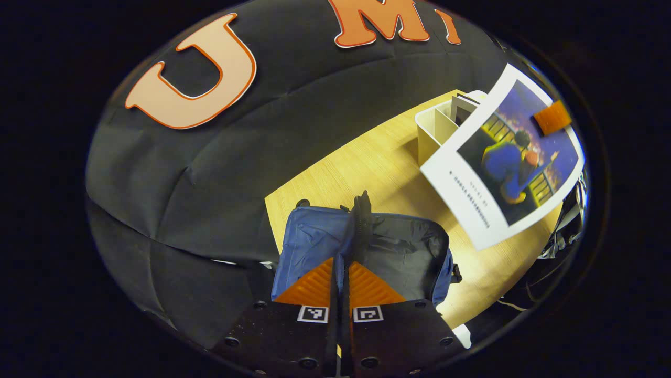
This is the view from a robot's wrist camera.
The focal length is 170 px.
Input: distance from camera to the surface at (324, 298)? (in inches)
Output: 3.3 in
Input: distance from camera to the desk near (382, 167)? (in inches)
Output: 21.1 in
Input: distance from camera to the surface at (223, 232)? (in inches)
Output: 20.2 in
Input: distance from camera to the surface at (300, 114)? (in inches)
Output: 16.4 in
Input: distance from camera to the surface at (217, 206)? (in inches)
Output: 19.1 in
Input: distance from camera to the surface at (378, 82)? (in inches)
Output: 16.2 in
